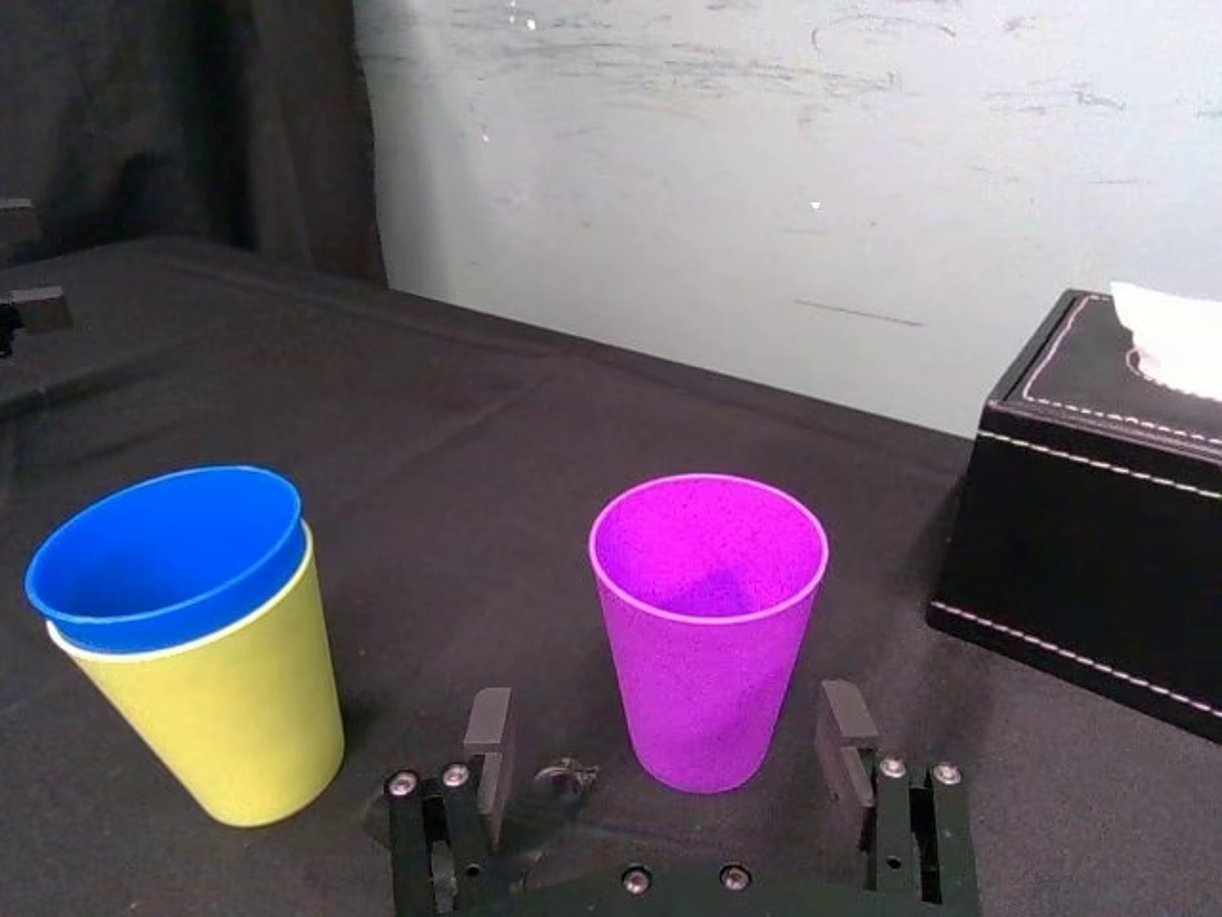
* **the purple cup at column 711, row 562 width estimate (centimetres):** 5.4
* **the purple cup at column 711, row 562 longest dimension (centimetres):** 9.1
